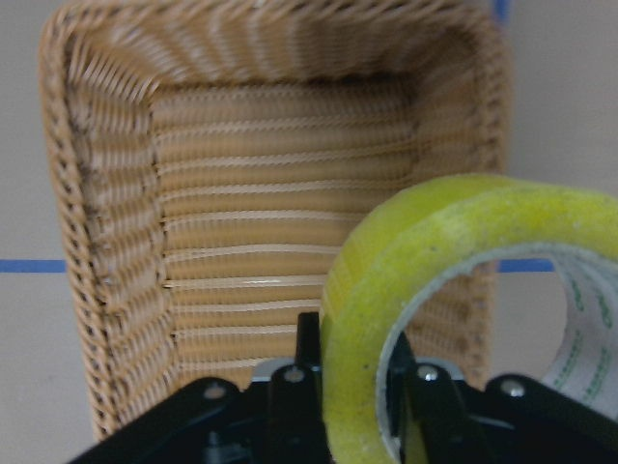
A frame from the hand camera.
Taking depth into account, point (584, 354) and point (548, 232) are 75 mm apart.
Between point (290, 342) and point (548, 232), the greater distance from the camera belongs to point (290, 342).
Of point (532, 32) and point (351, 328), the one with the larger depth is point (532, 32).
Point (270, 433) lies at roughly 85 mm from the camera.
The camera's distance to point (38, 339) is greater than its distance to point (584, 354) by 176 mm.
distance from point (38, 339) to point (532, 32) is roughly 409 mm
